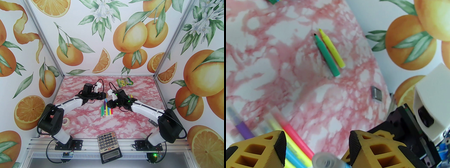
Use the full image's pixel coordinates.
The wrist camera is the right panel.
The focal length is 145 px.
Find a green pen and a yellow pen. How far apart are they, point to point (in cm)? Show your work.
Green pen: at (327, 55), depth ≈ 34.6 cm
Yellow pen: at (332, 48), depth ≈ 36.9 cm
Offset across the image ≈ 2.5 cm
Depth offset = 36.9 - 34.6 = 2.3 cm
Distance = √(offset across the image² + depth offset²) = √(2.5² + 2.3²) = 3.4 cm
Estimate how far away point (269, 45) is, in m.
0.26
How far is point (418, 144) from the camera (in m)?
0.10
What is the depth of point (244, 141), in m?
0.07
